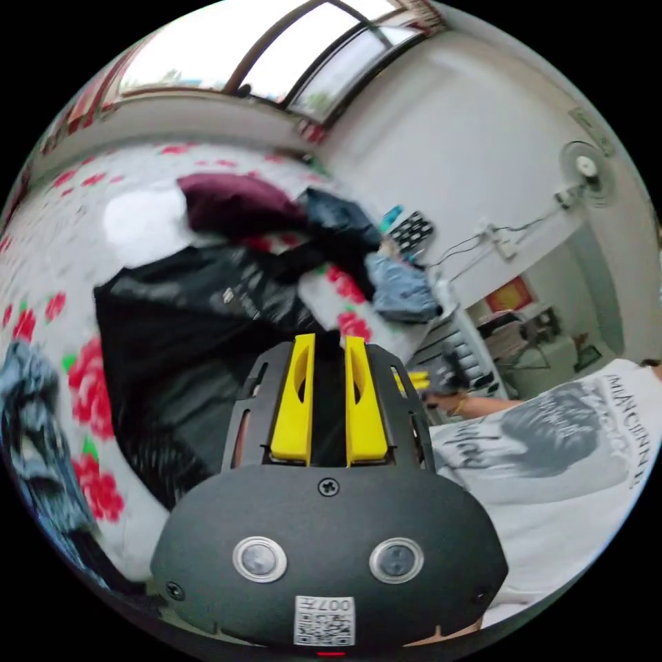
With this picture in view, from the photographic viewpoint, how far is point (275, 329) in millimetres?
426

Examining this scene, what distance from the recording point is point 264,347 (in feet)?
1.257
